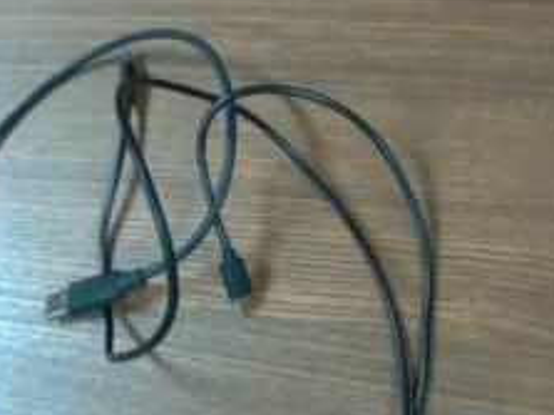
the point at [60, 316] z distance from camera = 35.2 cm
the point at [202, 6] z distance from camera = 38.9 cm
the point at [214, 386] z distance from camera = 33.0 cm
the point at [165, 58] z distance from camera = 38.3 cm
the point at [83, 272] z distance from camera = 35.7 cm
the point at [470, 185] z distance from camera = 33.6 cm
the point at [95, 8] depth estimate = 40.1 cm
